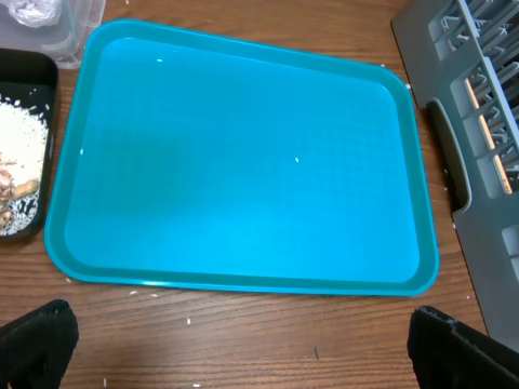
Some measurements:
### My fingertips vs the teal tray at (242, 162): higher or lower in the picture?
lower

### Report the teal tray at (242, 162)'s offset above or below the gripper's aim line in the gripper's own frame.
68 mm down

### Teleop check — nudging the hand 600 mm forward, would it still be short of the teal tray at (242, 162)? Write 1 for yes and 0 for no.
0

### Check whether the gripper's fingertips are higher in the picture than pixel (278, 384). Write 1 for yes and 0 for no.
1

